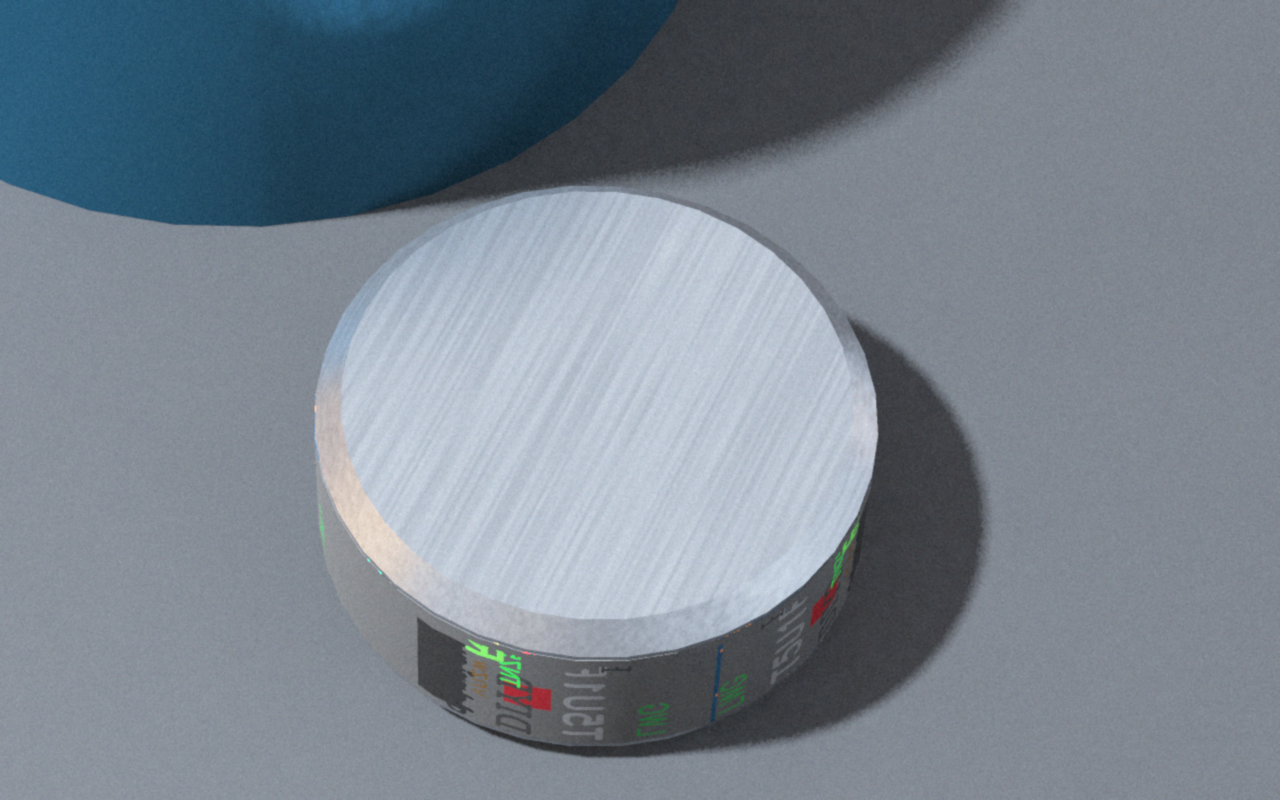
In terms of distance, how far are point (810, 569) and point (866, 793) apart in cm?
3.9

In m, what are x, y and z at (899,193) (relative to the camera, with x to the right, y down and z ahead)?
(0.043, -0.034, 0.698)

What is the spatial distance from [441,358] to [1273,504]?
136mm

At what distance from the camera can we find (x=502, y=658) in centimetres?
61.6

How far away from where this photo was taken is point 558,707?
24.59 inches

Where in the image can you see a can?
(593, 464)

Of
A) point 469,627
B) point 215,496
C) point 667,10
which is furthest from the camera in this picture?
point 667,10

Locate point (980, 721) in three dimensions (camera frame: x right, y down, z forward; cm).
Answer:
(5.2, 4.9, 64.4)

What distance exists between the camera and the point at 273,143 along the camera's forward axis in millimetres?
670

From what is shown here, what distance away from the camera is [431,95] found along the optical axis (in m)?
0.671

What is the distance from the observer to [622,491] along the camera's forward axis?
2.043ft

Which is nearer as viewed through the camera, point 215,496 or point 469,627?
point 469,627

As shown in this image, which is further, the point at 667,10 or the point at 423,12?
the point at 667,10

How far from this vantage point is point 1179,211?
27.50 inches

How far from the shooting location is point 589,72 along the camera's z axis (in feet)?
2.287

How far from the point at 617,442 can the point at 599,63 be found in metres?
0.094

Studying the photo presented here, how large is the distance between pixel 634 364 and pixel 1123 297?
97 mm

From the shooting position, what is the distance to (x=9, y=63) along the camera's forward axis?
66.2 centimetres
